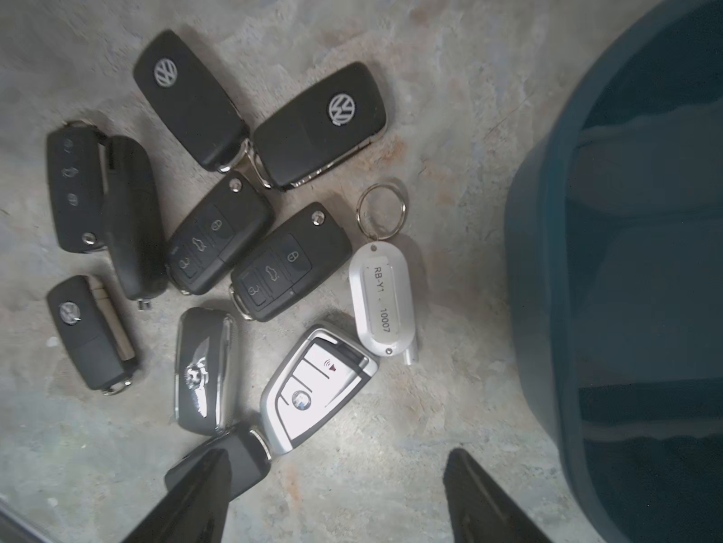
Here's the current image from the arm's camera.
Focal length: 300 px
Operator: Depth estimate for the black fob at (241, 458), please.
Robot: approx. 16.7 cm
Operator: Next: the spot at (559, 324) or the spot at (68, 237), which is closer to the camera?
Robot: the spot at (559, 324)
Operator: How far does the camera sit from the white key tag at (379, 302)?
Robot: approx. 15.5 cm
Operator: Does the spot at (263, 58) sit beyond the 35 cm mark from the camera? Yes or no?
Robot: no
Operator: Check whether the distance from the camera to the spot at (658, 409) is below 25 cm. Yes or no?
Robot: yes
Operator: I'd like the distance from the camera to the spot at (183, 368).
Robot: approx. 16.3 cm
